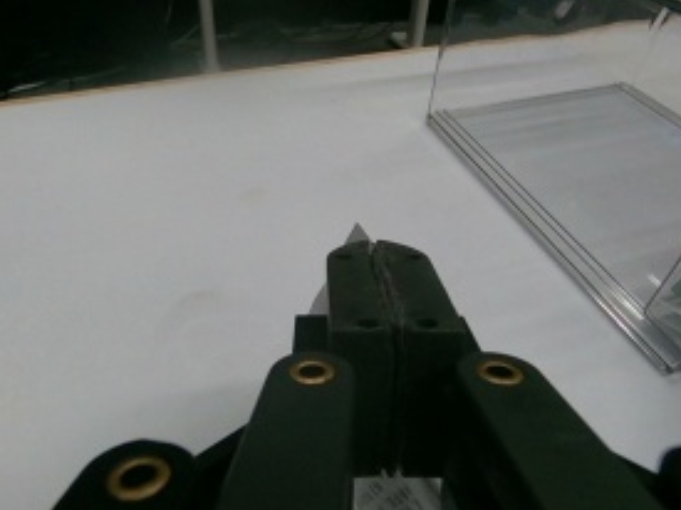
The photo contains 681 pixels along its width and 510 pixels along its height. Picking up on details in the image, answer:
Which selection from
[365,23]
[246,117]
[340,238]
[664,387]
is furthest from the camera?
[365,23]

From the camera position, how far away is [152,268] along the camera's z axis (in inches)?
8.60

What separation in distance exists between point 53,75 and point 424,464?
1.778 meters

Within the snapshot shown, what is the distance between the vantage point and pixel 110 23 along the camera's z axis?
1410mm

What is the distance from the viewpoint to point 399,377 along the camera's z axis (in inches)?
3.23

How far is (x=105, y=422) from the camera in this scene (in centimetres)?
17.0

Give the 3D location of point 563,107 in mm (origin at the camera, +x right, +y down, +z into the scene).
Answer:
(87, -58, 213)

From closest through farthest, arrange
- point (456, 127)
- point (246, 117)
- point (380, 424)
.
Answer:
1. point (380, 424)
2. point (456, 127)
3. point (246, 117)

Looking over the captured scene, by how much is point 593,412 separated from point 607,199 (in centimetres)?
7.7

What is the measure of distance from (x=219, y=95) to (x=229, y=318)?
17.4cm

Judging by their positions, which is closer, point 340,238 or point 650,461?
point 650,461

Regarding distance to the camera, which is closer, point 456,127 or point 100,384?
point 100,384

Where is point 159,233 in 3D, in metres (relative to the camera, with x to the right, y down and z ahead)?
(-0.080, -0.009, 0.233)

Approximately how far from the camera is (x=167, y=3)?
1.615m

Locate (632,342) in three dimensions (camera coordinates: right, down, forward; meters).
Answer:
(0.111, 0.033, 0.208)

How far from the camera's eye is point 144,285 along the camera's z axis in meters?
0.212

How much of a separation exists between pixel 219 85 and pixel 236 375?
0.212 meters

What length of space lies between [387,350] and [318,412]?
2.1 cm

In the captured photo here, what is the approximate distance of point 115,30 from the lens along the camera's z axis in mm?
1425

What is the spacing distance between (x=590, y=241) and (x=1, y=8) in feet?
5.569

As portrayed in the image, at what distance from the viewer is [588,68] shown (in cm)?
19.8

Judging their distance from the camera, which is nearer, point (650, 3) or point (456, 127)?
point (650, 3)

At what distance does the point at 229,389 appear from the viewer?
7.14 inches
